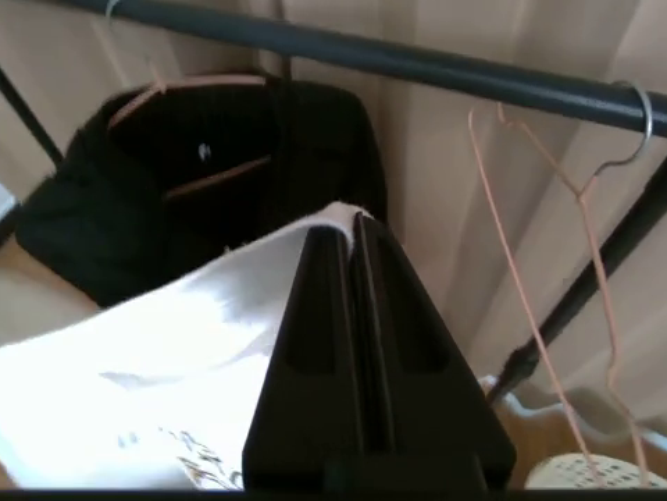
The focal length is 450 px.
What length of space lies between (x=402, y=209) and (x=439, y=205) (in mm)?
71

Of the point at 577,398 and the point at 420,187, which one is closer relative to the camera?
the point at 420,187

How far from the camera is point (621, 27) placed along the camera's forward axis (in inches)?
18.38

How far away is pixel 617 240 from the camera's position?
1.170 feet

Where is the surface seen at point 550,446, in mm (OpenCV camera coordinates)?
(609, 548, 1287)

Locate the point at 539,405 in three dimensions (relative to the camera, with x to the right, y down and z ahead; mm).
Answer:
(586, 441, 1305)

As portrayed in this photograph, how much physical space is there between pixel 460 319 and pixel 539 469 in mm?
349

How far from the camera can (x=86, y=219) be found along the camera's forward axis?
484mm

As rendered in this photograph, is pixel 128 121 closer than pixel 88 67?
Yes

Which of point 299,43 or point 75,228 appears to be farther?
point 75,228

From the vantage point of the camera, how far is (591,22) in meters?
0.484

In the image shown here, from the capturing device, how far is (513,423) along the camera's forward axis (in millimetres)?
1312

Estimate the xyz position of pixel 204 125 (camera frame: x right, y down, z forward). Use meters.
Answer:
(-0.151, -0.146, 0.523)

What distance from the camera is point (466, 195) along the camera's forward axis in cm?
76.9

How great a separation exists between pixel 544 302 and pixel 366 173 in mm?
498

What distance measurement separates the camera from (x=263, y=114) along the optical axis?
1.744 ft

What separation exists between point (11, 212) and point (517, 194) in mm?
1787

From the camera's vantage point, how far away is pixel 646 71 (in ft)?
1.635

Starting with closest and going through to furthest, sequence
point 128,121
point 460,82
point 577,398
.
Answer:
point 460,82
point 128,121
point 577,398

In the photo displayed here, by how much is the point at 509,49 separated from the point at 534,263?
41.1 cm

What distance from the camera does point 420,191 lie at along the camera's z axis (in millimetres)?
778

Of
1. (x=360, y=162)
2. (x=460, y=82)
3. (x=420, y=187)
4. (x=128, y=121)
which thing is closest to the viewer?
(x=460, y=82)

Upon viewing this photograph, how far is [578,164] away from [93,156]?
601 millimetres
